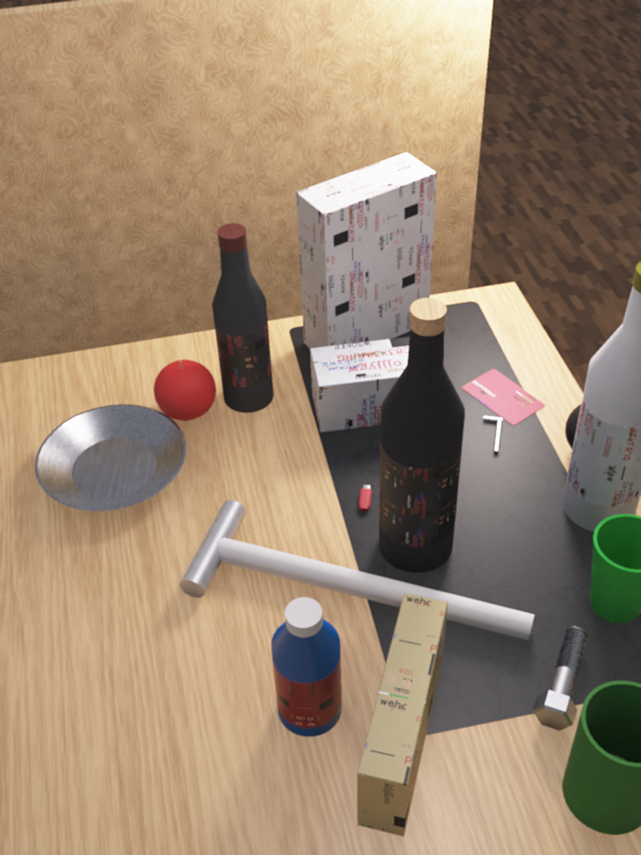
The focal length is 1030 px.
How far do you reckon the bottle located at x=307, y=670 is from the bolt located at x=559, y=692? Answer: 232 mm
Distance of the bottle located at x=307, y=670 from the lens? Answer: 838 mm
Roughly how much farther back than the cup located at x=612, y=579 is the plug located at x=365, y=498? Answer: 163 mm
